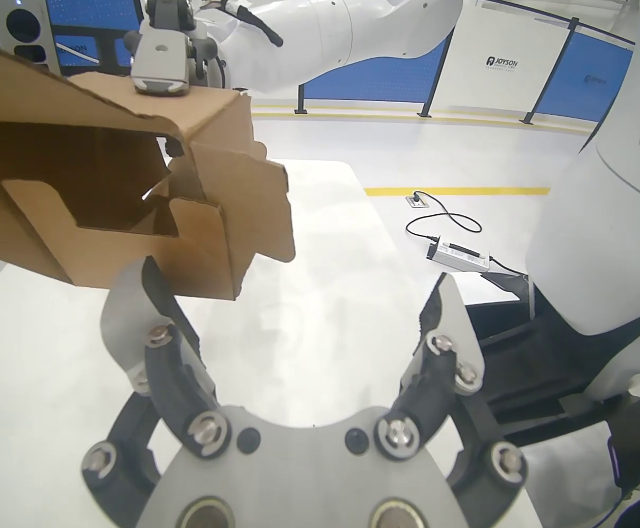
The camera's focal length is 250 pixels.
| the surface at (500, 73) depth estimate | 268.9 cm |
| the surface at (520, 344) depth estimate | 60.5 cm |
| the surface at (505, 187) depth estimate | 191.9 cm |
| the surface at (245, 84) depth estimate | 26.2 cm |
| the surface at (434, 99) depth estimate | 288.5 cm |
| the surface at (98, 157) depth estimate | 11.4 cm |
